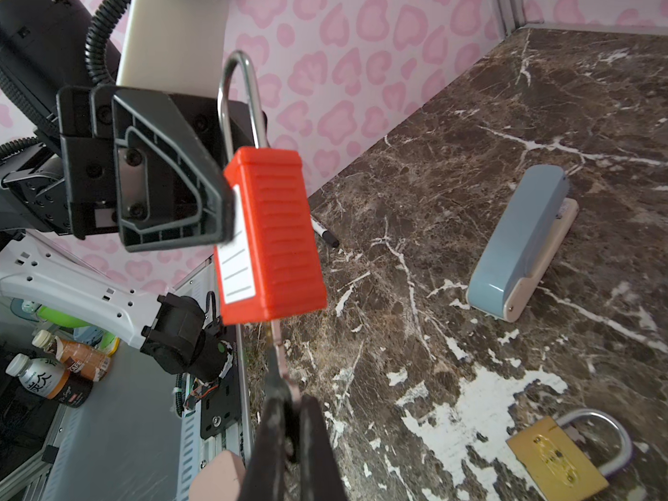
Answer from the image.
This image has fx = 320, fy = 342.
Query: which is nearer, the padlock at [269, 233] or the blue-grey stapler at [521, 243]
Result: the padlock
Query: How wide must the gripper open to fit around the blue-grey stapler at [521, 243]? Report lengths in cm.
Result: 6.8 centimetres
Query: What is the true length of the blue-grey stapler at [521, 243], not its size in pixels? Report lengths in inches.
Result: 5.9 inches
